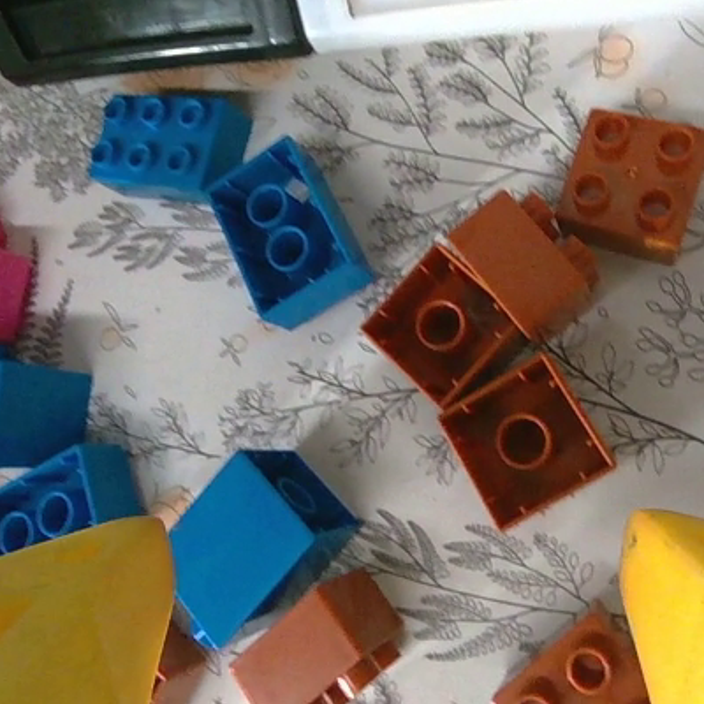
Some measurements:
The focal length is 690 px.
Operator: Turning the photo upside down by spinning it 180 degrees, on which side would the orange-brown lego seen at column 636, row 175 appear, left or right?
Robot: Left
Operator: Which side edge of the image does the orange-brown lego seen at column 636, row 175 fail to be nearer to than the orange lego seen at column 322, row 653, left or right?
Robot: Left
